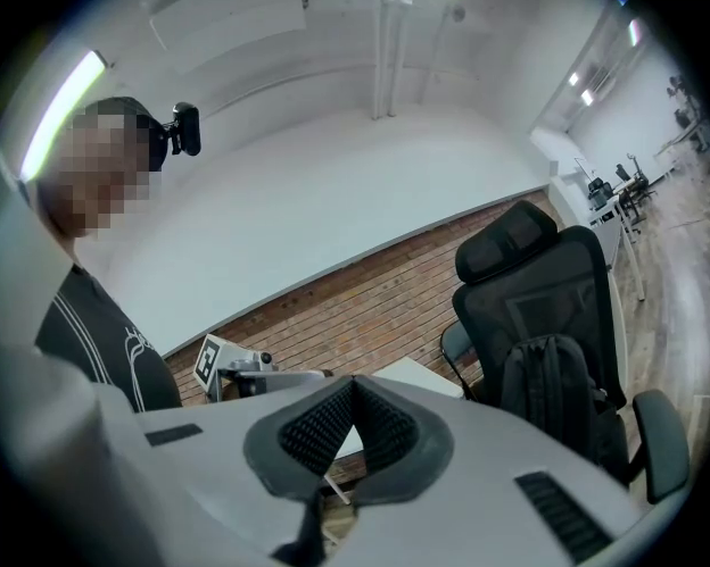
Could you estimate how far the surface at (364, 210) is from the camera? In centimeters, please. Looks like 104.7 cm.
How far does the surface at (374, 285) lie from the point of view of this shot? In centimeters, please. Roughly 105.9 cm.
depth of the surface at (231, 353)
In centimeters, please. Maybe 19.3 cm.
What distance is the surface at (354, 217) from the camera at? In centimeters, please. That's 103.4 cm.
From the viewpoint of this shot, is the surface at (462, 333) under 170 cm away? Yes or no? Yes
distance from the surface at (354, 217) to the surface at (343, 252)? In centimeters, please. Straight line: 25.0 cm.
